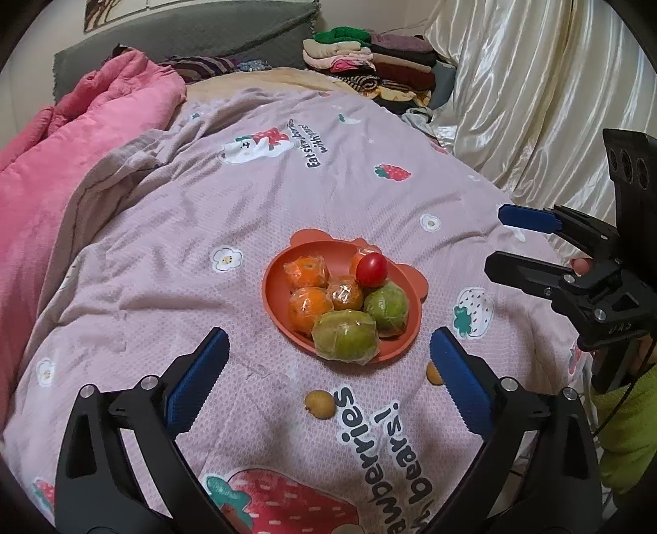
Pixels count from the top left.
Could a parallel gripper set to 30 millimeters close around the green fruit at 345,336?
no
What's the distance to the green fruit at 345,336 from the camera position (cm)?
17.4 centimeters
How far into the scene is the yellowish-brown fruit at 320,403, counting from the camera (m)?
0.173 meters
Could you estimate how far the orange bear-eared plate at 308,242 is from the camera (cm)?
27.6 centimeters
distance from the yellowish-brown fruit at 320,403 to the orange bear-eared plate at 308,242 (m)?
0.167 meters
